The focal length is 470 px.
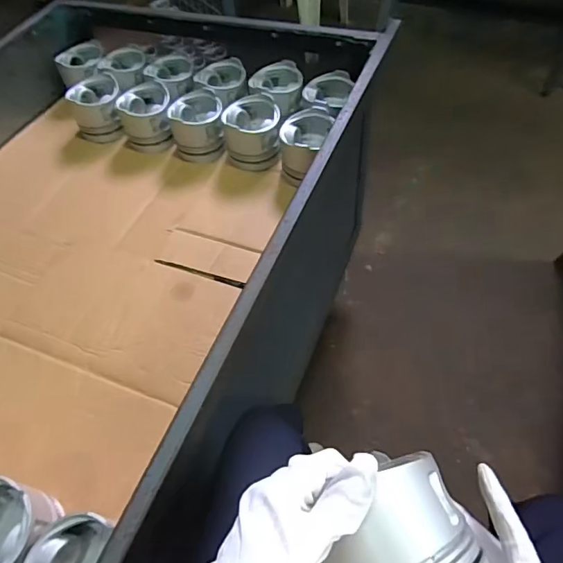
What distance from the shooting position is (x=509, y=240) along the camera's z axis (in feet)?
4.727

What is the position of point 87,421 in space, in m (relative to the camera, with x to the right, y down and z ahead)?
(-0.252, 0.181, 0.607)

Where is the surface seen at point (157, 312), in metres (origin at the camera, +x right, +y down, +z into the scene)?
(-0.182, 0.045, 0.685)

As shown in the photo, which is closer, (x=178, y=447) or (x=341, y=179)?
(x=178, y=447)

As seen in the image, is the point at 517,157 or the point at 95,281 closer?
the point at 95,281

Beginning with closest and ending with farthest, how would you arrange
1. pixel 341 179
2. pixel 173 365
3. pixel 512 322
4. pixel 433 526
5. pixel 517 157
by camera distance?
pixel 433 526 → pixel 173 365 → pixel 341 179 → pixel 512 322 → pixel 517 157

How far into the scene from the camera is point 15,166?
0.937 meters

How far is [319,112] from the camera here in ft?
2.722

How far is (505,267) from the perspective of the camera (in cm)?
141.5

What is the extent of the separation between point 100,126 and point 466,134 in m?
1.247

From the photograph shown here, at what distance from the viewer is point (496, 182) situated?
1.553 m

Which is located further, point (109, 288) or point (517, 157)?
point (517, 157)

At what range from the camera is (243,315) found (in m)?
0.501

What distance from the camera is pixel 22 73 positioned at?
98.3cm

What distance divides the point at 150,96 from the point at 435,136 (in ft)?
3.681

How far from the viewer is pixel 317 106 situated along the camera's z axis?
831mm

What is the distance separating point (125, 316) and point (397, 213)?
1.087 metres

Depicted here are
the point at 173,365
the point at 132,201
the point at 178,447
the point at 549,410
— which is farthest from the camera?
the point at 549,410

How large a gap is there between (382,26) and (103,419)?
2.582ft

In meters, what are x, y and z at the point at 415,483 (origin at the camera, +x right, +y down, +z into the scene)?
(0.085, 0.128, 0.296)

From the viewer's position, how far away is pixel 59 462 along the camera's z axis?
586 mm

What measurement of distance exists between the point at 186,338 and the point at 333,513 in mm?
426

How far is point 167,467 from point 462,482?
2.800 feet
